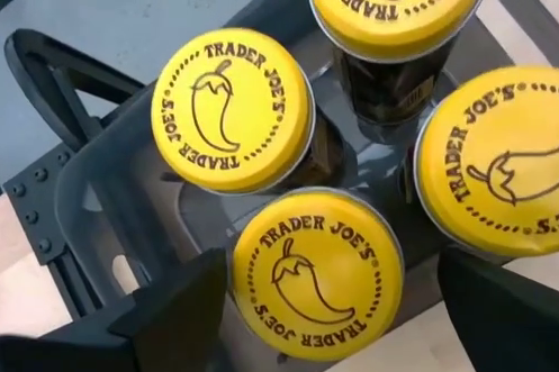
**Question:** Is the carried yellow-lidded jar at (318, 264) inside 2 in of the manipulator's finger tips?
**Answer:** yes

